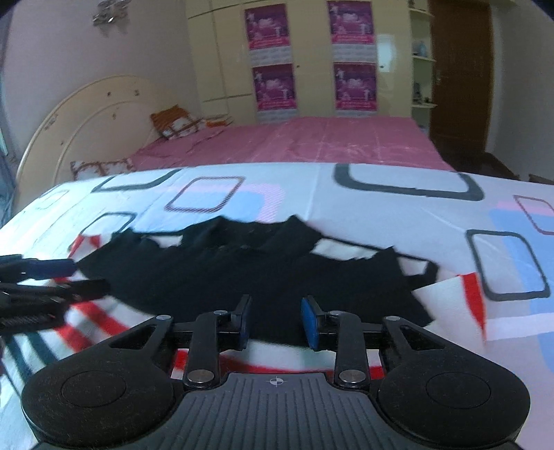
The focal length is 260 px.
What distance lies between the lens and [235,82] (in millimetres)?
2112

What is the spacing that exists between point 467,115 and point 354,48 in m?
1.56

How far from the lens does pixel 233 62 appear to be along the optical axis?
198.1 centimetres

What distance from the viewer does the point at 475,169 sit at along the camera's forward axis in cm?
201.6

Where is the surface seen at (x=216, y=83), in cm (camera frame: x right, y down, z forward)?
(-58.7, -151.6, 214.0)

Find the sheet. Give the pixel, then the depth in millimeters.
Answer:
(381, 215), 290 millimeters

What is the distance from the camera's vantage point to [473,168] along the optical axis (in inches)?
79.22

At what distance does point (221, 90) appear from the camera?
218.1 centimetres

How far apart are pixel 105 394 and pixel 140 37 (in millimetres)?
2258

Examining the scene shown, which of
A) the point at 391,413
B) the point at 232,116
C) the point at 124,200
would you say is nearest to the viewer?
the point at 391,413

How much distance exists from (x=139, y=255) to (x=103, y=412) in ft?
0.85

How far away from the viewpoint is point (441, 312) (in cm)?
16.4

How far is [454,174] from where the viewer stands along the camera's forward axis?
36.1cm

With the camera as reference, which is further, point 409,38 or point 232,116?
point 232,116

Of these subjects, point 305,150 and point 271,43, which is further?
point 271,43

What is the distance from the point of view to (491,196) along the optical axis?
0.969 ft

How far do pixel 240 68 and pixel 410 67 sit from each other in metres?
1.58

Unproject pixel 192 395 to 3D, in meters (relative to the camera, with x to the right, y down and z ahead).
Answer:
(-0.019, 0.036, 0.049)
